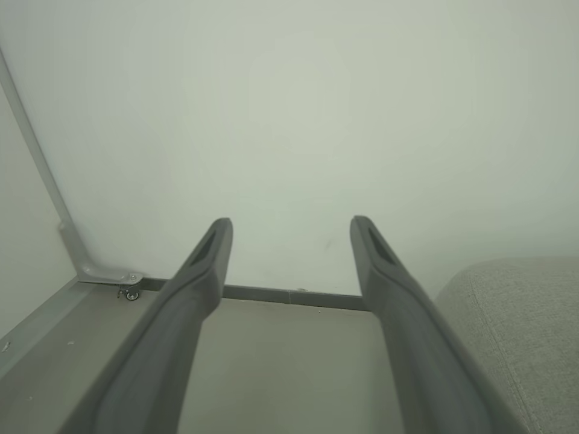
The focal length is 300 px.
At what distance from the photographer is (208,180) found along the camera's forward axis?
0.707 meters

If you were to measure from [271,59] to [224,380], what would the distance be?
0.668m

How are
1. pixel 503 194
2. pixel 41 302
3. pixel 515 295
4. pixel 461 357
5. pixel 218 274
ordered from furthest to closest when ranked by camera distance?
1. pixel 41 302
2. pixel 503 194
3. pixel 515 295
4. pixel 218 274
5. pixel 461 357

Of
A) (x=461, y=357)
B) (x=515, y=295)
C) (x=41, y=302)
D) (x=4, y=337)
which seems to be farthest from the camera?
(x=41, y=302)

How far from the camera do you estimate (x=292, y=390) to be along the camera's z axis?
62.6cm

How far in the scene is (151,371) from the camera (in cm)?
6.2

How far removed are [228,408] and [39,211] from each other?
27.52 inches

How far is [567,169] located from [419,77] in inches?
12.49

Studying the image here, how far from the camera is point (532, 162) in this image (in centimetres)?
55.3

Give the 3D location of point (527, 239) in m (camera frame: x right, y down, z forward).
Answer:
(0.483, 0.046, 0.625)

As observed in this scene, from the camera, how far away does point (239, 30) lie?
21.30 inches

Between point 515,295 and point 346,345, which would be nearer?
point 515,295

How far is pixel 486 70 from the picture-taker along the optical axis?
1.631 feet

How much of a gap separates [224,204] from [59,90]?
471 mm

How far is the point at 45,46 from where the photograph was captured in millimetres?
624

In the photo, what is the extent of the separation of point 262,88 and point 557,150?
0.542 metres

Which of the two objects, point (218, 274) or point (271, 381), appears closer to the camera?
point (218, 274)

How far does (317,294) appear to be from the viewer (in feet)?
2.641

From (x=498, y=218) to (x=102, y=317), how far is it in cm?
102.0

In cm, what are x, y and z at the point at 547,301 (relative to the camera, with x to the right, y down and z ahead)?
(27.7, 9.0, 32.8)

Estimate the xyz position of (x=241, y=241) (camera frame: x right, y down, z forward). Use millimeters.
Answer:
(-124, 63, 771)

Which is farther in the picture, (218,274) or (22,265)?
(22,265)

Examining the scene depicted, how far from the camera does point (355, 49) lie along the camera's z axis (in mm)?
520
